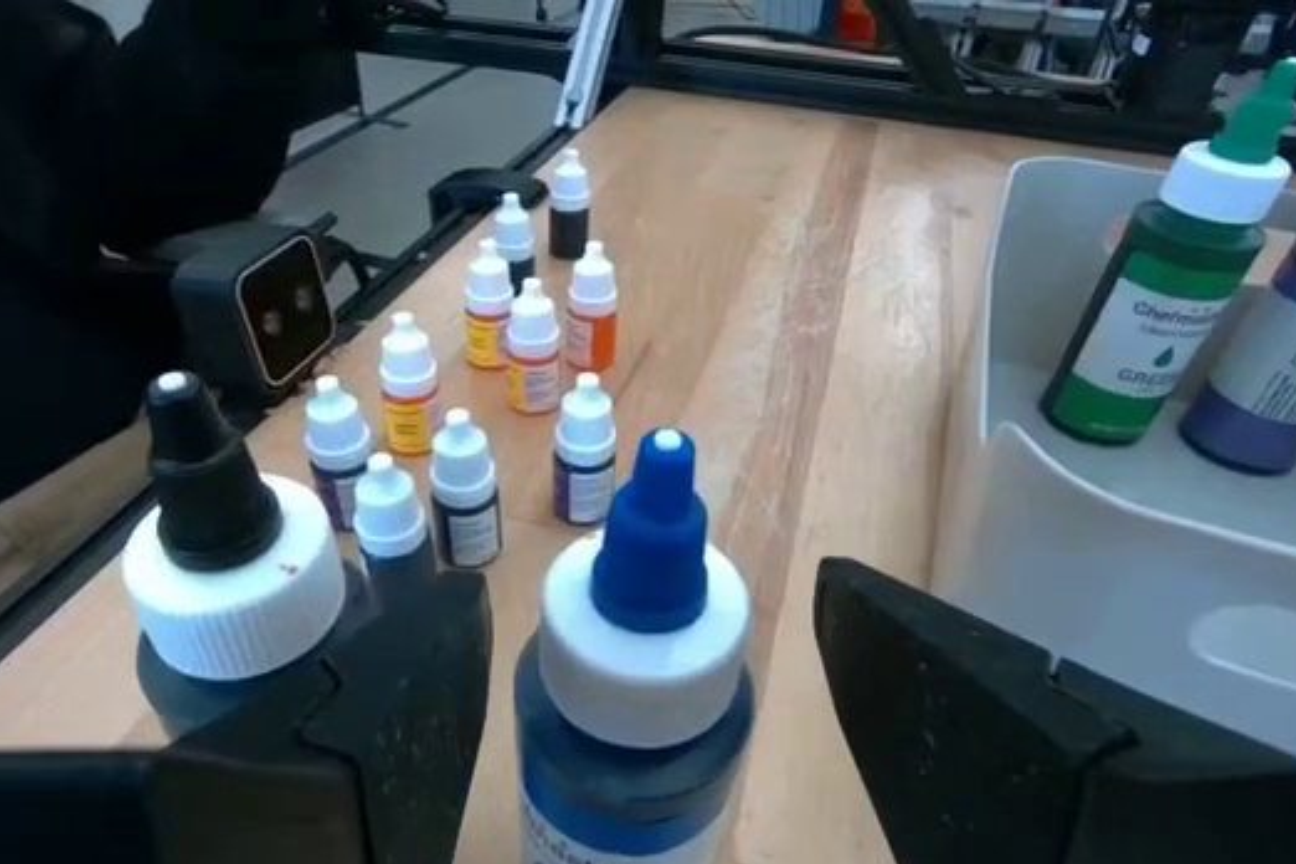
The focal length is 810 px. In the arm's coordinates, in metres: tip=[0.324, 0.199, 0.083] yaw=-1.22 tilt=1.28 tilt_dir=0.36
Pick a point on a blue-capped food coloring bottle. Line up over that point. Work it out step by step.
Blue-capped food coloring bottle: pixel (639, 624)
Spot straight below the gripper: (657, 587)
Error right in the image: about -0.003 m
Error up in the image: about -0.011 m
Image right, in the arm's axes = (cos(yaw), sin(yaw)) = (cos(-1.22), sin(-1.22)) = (0.344, -0.939)
Image up, in the arm's axes = (-sin(yaw), cos(yaw)) = (0.939, 0.344)
Move = error right * image right + error up * image up = -0.003 * (0.344, -0.939) + (-0.011) * (0.939, 0.344) = (-0.011, -0.001) m
Target = tip + move = (0.324, 0.199) + (-0.011, -0.001) = (0.313, 0.198) m
Length of the move = sqrt((-0.011)^2 + (-0.001)^2) = 0.011 m
Lined up before the move (within 0.02 m)? 0.011 < 0.02, so yes
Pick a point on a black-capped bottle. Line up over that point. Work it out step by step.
Black-capped bottle: pixel (224, 552)
Spot straight below the gripper: (657, 587)
Error right in the image: about -0.056 m
Error up in the image: about -0.002 m
Image right, in the arm's axes = (cos(yaw), sin(yaw)) = (cos(-1.22), sin(-1.22)) = (0.344, -0.939)
Image up, in the arm's axes = (-sin(yaw), cos(yaw)) = (0.939, 0.344)
Move = error right * image right + error up * image up = -0.056 * (0.344, -0.939) + (-0.002) * (0.939, 0.344) = (-0.021, 0.052) m
Target = tip + move = (0.324, 0.199) + (-0.021, 0.052) = (0.303, 0.251) m
Length of the move = sqrt((-0.021)^2 + 0.052^2) = 0.056 m
Lined up before the move (within 0.02 m)? 0.056 >= 0.02, so no
